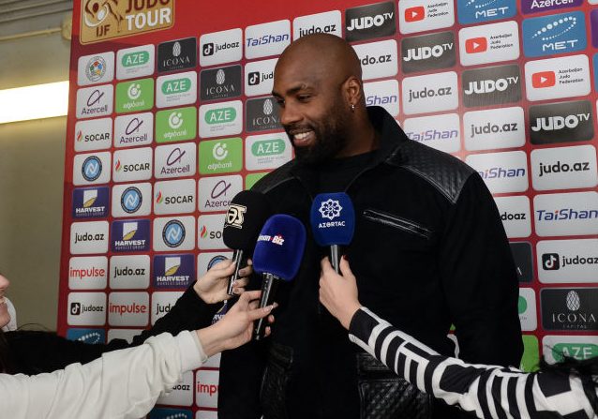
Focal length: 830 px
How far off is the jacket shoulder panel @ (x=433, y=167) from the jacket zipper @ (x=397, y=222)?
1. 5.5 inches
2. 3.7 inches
1.
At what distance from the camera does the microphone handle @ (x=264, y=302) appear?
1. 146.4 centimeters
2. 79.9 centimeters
1.
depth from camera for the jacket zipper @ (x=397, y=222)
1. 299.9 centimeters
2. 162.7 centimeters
2.
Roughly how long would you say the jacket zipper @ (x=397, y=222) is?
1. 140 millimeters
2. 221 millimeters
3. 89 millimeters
1.
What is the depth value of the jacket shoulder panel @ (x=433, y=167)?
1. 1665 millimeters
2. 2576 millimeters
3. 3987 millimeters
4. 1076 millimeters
1.
